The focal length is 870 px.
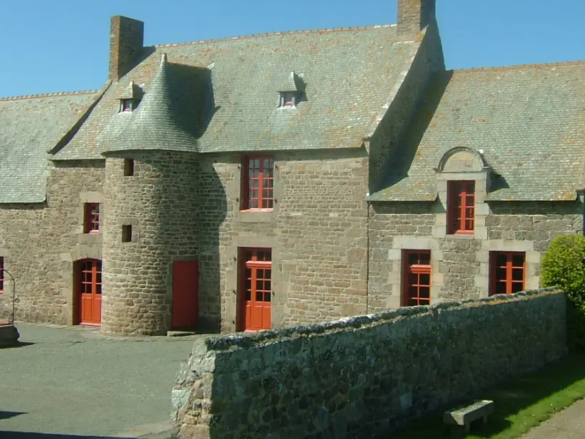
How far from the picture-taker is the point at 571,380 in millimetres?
14956

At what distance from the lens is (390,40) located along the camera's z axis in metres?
24.4

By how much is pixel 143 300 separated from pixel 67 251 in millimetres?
4178

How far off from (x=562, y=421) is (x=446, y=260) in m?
8.59

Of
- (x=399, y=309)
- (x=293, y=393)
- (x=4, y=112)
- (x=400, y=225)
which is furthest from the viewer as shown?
(x=4, y=112)

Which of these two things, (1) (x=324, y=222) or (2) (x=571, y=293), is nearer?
(2) (x=571, y=293)

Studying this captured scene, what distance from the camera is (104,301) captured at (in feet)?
80.4

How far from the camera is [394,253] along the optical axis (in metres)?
21.3

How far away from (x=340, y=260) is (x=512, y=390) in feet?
28.5

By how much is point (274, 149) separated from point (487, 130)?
5542 mm

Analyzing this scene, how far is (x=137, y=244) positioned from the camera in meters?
24.0

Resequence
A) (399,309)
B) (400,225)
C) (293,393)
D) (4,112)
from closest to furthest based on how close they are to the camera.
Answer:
(293,393) → (399,309) → (400,225) → (4,112)

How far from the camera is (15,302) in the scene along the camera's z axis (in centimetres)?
2787

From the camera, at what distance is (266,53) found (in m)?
26.3

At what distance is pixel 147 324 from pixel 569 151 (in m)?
11.9

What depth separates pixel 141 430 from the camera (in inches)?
494

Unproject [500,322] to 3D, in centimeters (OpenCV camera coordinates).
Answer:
(354, 176, 1473)

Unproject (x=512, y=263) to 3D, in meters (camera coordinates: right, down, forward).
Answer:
(5.05, 1.01, 19.86)

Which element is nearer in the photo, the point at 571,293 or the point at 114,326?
the point at 571,293

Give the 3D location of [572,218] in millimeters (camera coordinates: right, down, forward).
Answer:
(6127, -16, 18847)

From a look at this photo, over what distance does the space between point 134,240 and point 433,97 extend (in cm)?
910

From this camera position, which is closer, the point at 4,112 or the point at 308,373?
the point at 308,373

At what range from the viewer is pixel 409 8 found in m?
24.2
